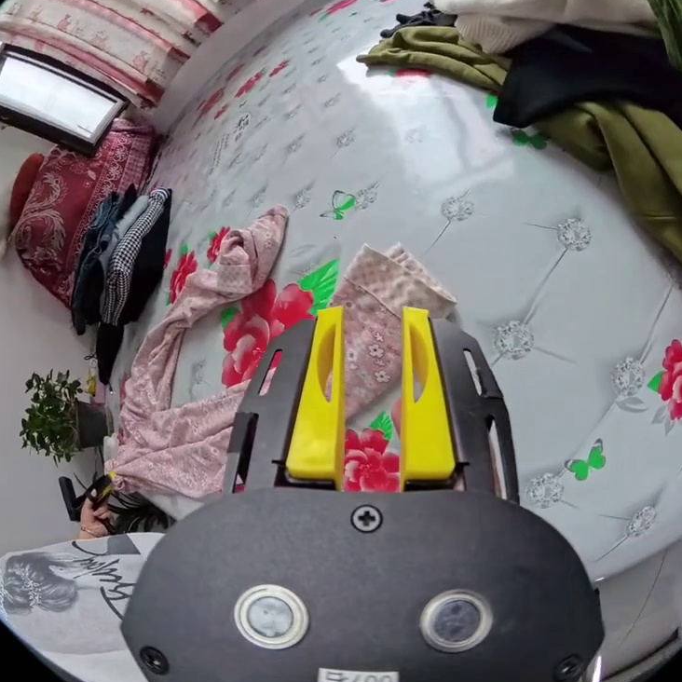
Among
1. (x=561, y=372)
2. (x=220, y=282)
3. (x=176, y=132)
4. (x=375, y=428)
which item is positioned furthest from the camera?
(x=176, y=132)

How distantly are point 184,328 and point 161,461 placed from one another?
295 millimetres

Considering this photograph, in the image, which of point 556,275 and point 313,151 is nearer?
point 556,275

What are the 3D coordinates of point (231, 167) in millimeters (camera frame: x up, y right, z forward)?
(397, -263, 498)

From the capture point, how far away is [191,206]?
1.929 ft

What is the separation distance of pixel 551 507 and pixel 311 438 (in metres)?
0.224

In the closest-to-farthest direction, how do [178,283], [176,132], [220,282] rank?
1. [220,282]
2. [178,283]
3. [176,132]

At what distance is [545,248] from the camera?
17.6 centimetres

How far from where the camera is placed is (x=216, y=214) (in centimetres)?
48.5

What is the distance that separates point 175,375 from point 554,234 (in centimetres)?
63.6

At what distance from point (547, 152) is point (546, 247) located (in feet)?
0.380

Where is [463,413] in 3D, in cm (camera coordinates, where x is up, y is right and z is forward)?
(-2.2, 3.5, 7.0)

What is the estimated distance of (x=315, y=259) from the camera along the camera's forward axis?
309 millimetres

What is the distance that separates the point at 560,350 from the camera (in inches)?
6.51

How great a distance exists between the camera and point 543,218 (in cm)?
17.6

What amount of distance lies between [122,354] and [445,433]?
1078 mm

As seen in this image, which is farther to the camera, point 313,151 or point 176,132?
point 176,132

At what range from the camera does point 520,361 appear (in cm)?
18.2

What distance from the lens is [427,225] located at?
23.7 cm

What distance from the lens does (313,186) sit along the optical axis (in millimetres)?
333

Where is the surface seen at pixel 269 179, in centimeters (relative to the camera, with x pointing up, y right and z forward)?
(28.0, -12.9, 39.6)

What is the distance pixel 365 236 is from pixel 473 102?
0.235 m

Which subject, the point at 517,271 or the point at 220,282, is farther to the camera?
the point at 220,282
